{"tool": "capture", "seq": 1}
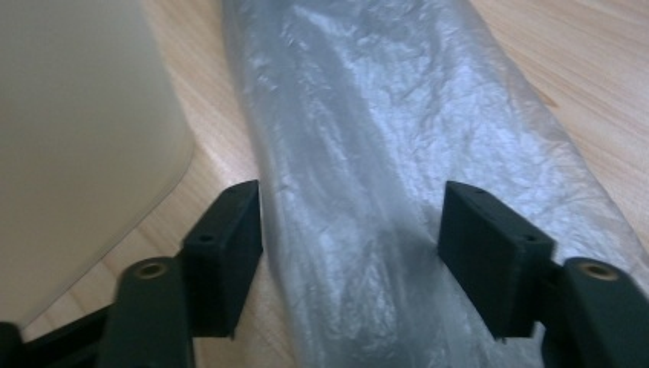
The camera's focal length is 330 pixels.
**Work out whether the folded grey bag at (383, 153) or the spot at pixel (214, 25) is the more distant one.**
the spot at pixel (214, 25)

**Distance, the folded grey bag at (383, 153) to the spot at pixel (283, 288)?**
51 millimeters

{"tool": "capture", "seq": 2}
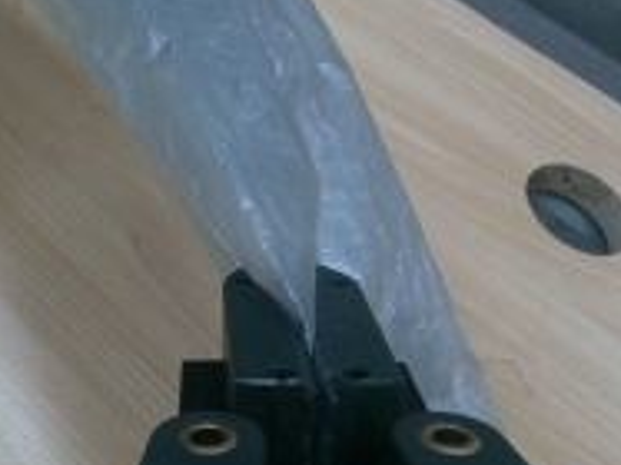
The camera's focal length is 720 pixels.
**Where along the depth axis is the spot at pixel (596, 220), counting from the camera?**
326 millimeters

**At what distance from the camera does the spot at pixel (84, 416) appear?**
206 millimeters

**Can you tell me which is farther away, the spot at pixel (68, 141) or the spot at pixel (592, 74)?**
the spot at pixel (592, 74)

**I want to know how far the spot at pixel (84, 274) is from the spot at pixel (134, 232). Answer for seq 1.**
18 millimeters

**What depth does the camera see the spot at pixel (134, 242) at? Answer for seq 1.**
105 millimeters

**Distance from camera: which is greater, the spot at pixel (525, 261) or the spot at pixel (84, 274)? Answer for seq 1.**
the spot at pixel (84, 274)

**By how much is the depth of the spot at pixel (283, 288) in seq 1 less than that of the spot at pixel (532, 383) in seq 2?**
174 millimeters

